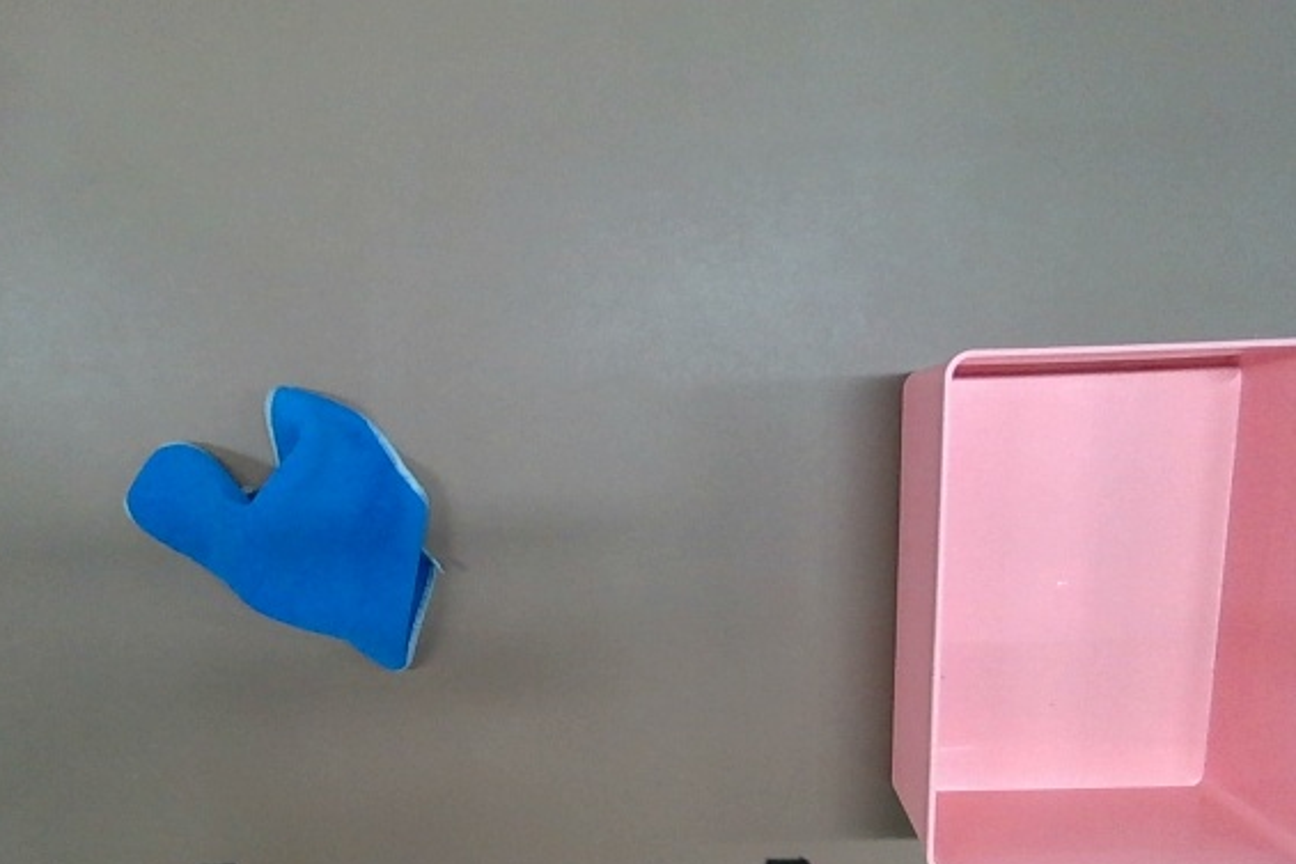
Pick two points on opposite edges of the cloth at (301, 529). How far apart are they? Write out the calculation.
Actual size ~ 15.1 cm
Endpoints: (248, 605), (375, 426)
Apparent size = sqrt((375 - 248)**2 + (605 - 426)**2) = 219 px
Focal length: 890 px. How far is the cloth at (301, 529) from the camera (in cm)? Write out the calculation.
Distance = focal length * actual size / apparent size = 890 * 15.1 / 219 = 61.4 cm
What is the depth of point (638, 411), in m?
0.60
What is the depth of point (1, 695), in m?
0.66
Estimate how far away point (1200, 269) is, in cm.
56.9
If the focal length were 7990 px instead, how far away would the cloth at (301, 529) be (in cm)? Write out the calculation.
Distance = focal length * actual size / apparent size = 7990 * 15.1 / 219 = 550.9 cm
